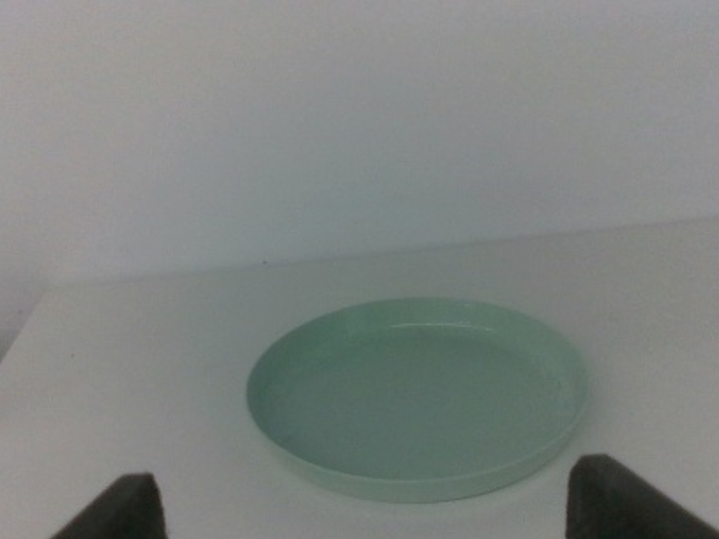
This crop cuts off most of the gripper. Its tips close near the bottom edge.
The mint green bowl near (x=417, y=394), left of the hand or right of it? right
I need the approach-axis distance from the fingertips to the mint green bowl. 317 millimetres
